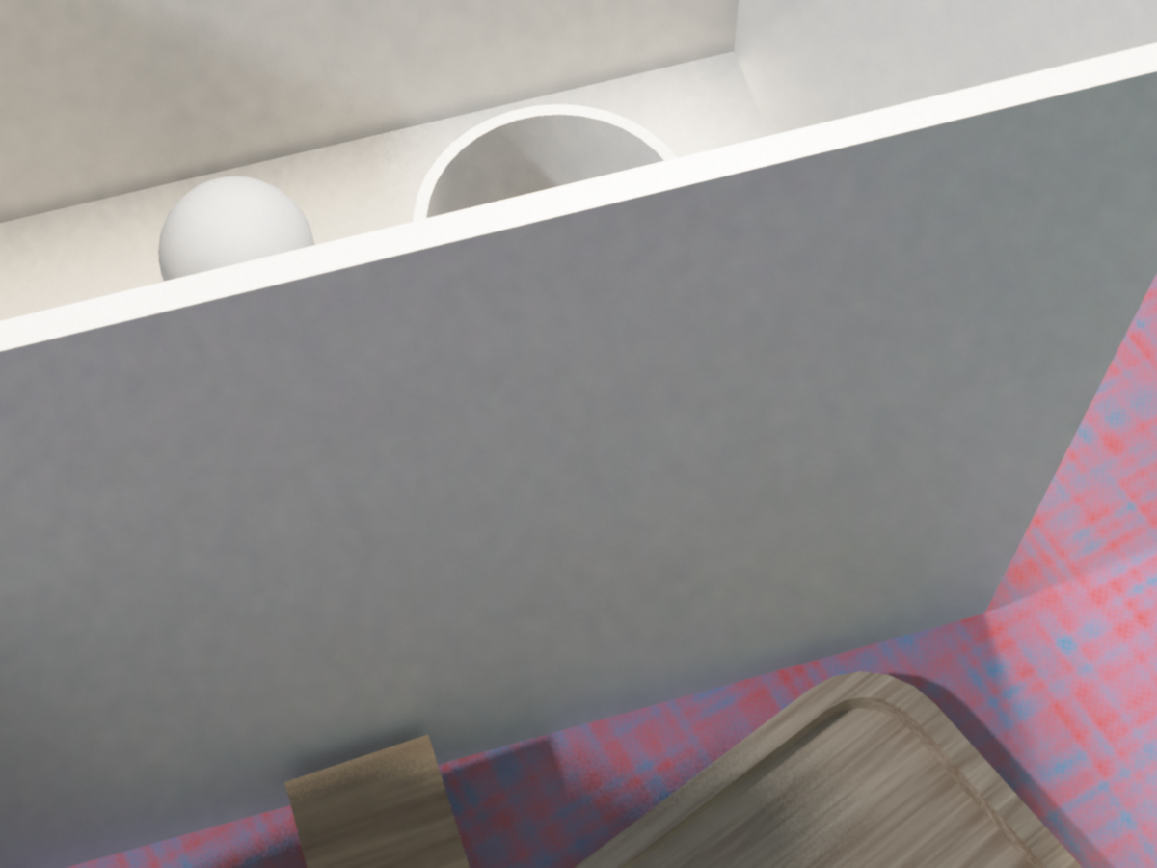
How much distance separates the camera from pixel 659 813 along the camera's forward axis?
406mm

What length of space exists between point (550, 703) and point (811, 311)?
162 mm

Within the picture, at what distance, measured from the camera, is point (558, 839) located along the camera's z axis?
41.5 centimetres

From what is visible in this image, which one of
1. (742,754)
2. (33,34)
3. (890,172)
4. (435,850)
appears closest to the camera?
(890,172)

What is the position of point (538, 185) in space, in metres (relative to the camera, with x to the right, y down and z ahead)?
(-0.010, -0.065, 0.442)

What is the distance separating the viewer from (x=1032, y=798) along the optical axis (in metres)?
0.417

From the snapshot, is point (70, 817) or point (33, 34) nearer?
point (70, 817)

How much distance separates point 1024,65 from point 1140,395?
0.176 meters

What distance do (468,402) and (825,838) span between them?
189 millimetres

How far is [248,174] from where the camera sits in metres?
0.508

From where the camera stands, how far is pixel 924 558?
1.288 feet

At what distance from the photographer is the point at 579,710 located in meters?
0.418

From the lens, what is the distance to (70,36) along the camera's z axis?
1.463 feet

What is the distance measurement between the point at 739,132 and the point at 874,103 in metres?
0.105

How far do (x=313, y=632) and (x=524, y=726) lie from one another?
9.8cm

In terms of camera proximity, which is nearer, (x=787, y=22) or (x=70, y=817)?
(x=70, y=817)

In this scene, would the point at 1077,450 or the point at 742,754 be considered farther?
the point at 1077,450

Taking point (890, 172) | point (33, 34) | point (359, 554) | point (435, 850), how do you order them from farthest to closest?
1. point (33, 34)
2. point (435, 850)
3. point (359, 554)
4. point (890, 172)

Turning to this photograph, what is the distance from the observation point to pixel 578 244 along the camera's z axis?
0.242 meters

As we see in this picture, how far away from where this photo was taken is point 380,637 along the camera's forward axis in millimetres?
345

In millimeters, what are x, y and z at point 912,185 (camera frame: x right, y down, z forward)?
(50, -37, 253)

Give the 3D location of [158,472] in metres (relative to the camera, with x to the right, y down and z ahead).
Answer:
(-0.066, 0.006, 0.264)

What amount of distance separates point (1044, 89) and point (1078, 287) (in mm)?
62
